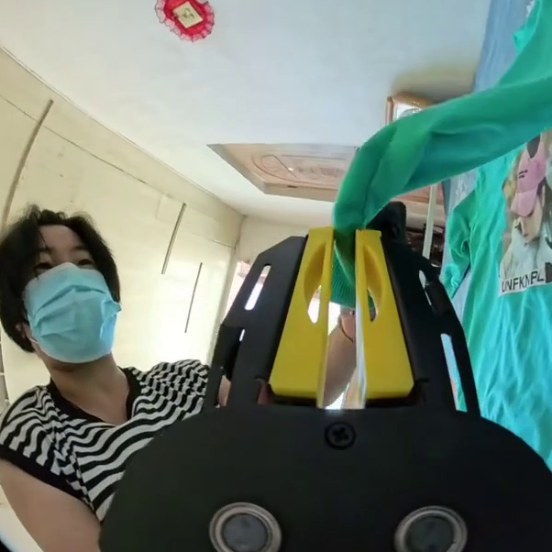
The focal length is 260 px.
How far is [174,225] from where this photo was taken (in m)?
3.19

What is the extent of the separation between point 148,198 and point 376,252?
3147mm

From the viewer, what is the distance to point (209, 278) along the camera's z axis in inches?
160.57

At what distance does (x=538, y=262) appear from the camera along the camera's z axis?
23.6cm

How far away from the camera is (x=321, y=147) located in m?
1.68

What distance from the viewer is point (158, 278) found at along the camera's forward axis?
10.487 feet

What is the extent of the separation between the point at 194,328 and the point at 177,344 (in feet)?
1.29

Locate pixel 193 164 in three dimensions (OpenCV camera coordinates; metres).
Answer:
(-0.945, -1.151, 2.594)

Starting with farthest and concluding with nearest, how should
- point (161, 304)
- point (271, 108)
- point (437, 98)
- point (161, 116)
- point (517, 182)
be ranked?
point (161, 304)
point (161, 116)
point (271, 108)
point (437, 98)
point (517, 182)

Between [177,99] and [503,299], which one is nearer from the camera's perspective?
[503,299]

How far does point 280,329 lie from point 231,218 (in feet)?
13.78

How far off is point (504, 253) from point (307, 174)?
85.60 inches

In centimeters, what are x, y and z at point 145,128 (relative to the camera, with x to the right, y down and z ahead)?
(-123.9, -122.0, 195.2)

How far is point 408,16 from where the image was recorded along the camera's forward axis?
1.543 ft

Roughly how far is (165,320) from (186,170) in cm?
196.8

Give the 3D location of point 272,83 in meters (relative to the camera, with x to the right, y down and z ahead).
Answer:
(-0.068, -0.960, 1.088)

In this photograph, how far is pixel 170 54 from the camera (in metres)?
1.00

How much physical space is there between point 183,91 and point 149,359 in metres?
3.18

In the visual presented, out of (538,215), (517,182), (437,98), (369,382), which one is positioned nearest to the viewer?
(369,382)

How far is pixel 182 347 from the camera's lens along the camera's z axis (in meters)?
3.86

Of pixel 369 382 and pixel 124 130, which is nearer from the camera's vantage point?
pixel 369 382

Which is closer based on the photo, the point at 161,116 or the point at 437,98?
the point at 437,98

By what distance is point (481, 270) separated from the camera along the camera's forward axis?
462 millimetres
